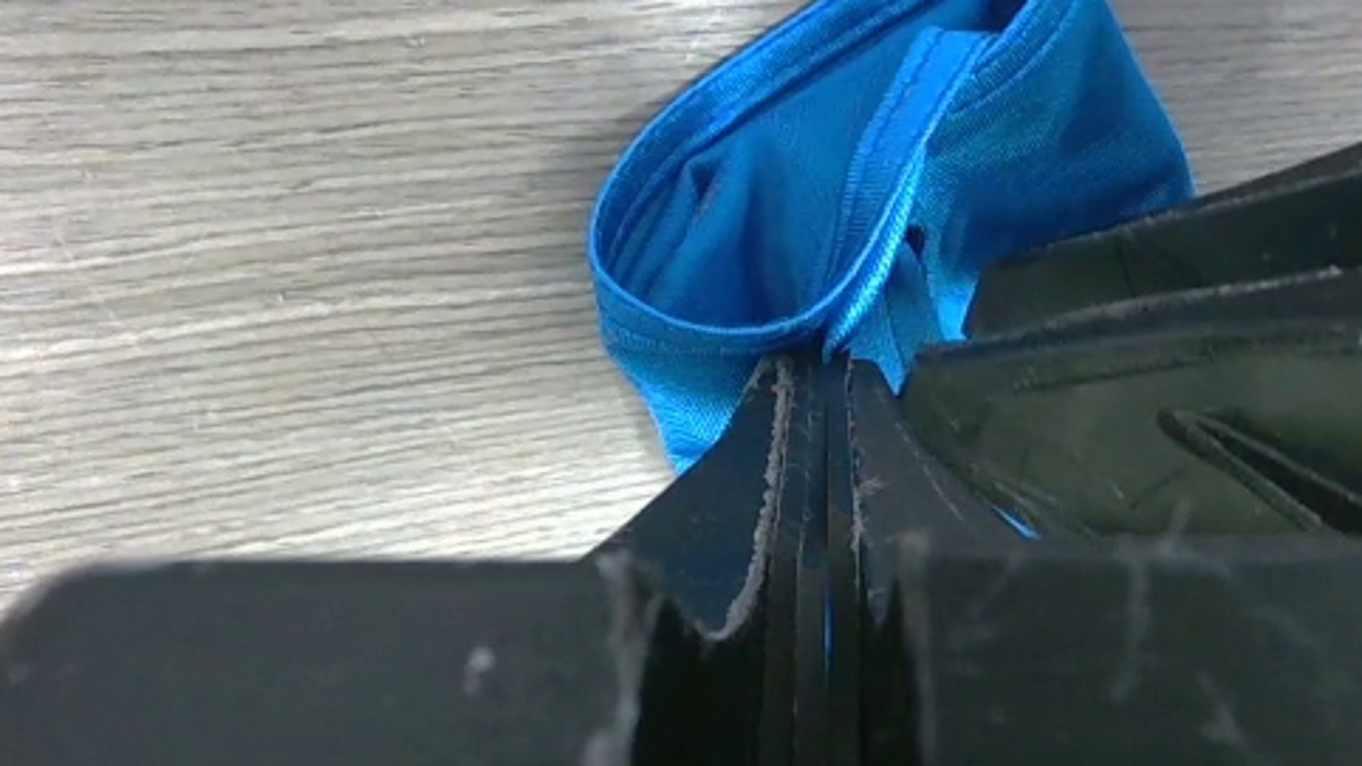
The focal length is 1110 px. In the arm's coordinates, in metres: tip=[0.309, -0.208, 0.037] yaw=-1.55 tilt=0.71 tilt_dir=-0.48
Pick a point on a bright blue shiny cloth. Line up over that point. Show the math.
Bright blue shiny cloth: pixel (953, 117)
Going straight down, the gripper lands at: (763, 323)
Gap right in the picture ≈ 0.020 m
Gap up in the picture ≈ 0.035 m
Picture right, in the arm's axes = (cos(yaw), sin(yaw)) = (cos(-1.55), sin(-1.55)) = (0.021, -1.000)
Picture up, in the arm's axes = (-sin(yaw), cos(yaw)) = (1.000, 0.021)
Move = gap right × picture right + gap up × picture up = 0.020 × (0.021, -1.000) + 0.035 × (1.000, 0.021) = (0.035, -0.019) m
Target = tip + move = (0.309, -0.208) + (0.035, -0.019) = (0.344, -0.227) m
Length of the move = √(0.035² + (-0.019)²) = 0.040 m
Lined up before the move (within 0.02 m)? 0.040 ≥ 0.02, so no
